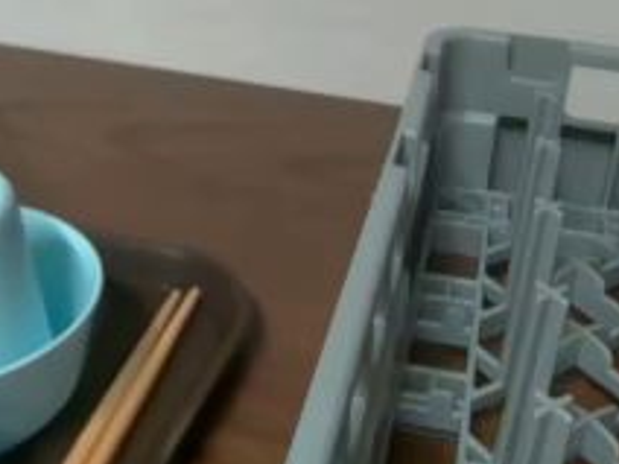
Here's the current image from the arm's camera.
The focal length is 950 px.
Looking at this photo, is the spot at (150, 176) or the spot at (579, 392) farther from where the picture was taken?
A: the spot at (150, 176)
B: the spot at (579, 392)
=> A: the spot at (150, 176)
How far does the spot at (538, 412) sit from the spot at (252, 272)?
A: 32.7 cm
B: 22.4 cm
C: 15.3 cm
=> B: 22.4 cm
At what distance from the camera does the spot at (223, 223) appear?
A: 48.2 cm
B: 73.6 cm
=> A: 48.2 cm
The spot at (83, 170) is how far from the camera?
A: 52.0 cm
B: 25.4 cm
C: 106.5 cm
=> A: 52.0 cm
